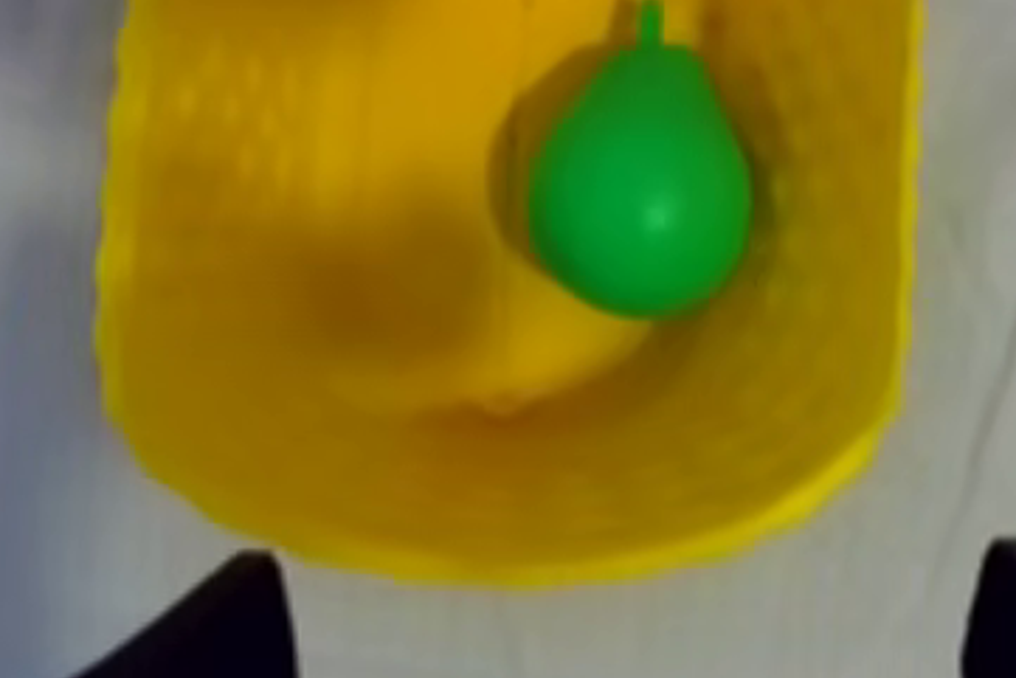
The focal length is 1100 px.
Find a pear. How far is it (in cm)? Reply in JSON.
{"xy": [637, 181], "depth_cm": 28.8}
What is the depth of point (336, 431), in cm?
30.1
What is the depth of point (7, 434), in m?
0.34
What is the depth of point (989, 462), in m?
0.37
